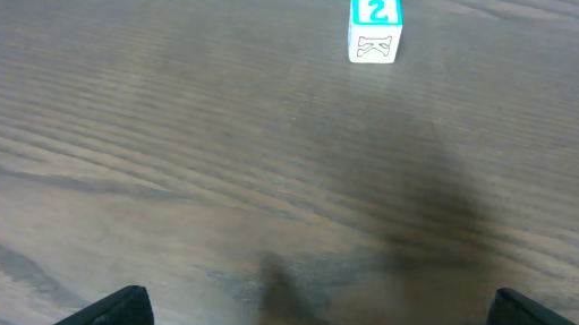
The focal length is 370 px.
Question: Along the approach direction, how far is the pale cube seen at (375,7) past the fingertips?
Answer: Approx. 17.0 centimetres.

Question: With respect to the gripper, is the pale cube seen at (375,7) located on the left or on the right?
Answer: Right.

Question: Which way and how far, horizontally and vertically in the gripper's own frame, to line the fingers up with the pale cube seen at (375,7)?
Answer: 3.5 centimetres right, 6.7 centimetres up.

